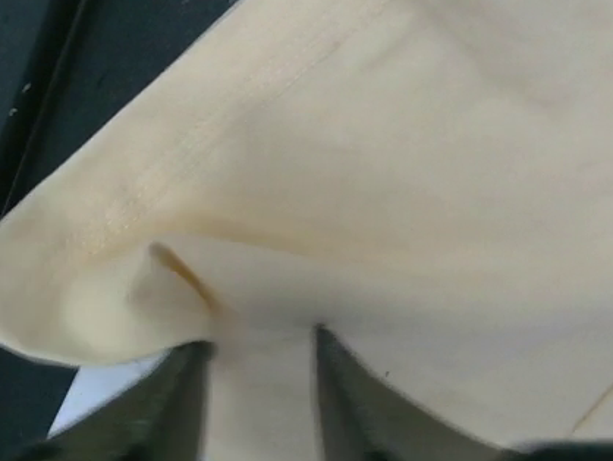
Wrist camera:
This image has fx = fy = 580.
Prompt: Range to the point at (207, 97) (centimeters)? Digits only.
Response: 14

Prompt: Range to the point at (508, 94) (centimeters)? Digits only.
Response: 15

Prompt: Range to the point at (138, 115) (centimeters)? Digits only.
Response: 14

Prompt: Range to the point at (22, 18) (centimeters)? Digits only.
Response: 13

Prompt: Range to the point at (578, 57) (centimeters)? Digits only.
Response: 14

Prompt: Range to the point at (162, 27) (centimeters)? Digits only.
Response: 13

